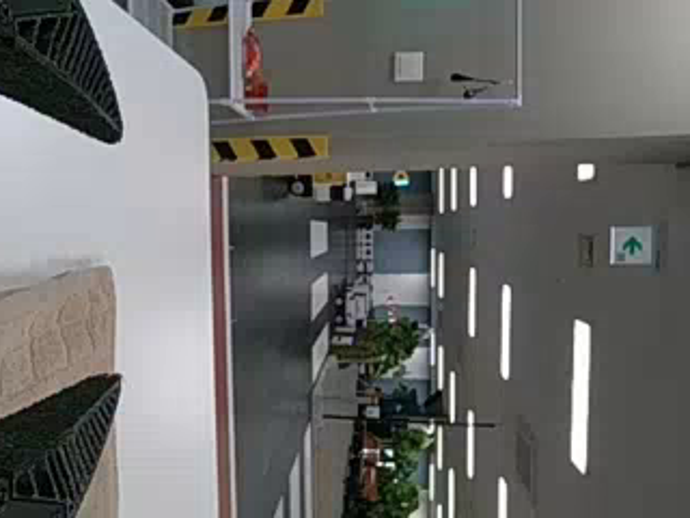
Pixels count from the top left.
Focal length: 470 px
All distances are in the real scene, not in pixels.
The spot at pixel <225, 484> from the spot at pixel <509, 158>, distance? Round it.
Somewhere around 2.8 m.
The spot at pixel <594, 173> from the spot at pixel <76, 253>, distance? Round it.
Somewhere around 4.1 m.
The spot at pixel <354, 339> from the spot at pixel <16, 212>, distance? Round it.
Somewhere around 9.3 m.
